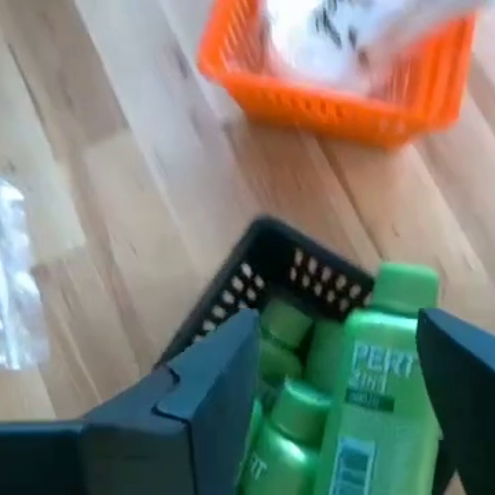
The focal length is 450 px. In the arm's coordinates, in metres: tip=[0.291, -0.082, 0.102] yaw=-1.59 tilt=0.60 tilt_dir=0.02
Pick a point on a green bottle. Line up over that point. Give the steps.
Green bottle: pixel (378, 385)
Spot straight below the gripper: (337, 331)
Offset right in the picture ≈ 0.012 m
Offset up in the picture ≈ -0.017 m
Picture right, in the arm's axes = (cos(yaw), sin(yaw)) = (cos(-1.59), sin(-1.59)) = (-0.019, -1.000)
Picture up, in the arm's axes = (-sin(yaw), cos(yaw)) = (1.000, -0.019)
Move = offset right × picture right + offset up × picture up = 0.012 × (-0.019, -1.000) + (-0.017) × (1.000, -0.019) = (-0.017, -0.012) m
Target = tip + move = (0.291, -0.082) + (-0.017, -0.012) = (0.274, -0.094) m
Distance to move = √((-0.017)² + (-0.012)²) = 0.021 m
Lined up before the move (within 0.02 m)? 0.021 ≥ 0.02, so no
